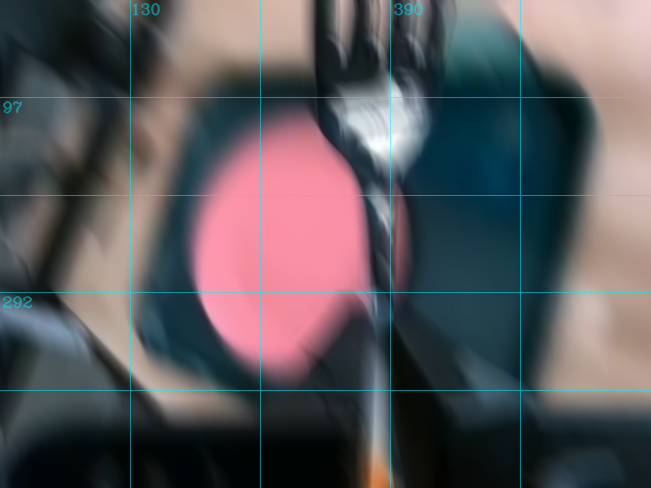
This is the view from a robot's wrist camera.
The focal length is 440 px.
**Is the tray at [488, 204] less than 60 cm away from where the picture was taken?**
yes

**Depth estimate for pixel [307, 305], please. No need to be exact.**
42 cm

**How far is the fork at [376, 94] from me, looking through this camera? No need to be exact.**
10 cm

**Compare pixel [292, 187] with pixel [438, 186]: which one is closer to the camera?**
pixel [438, 186]

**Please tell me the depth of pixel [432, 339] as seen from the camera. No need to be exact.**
8 cm

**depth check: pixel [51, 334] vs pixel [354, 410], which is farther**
pixel [51, 334]

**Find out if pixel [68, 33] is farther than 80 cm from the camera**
no

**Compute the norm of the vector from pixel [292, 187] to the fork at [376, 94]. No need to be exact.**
35 cm

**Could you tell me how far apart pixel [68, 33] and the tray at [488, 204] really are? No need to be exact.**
54 cm

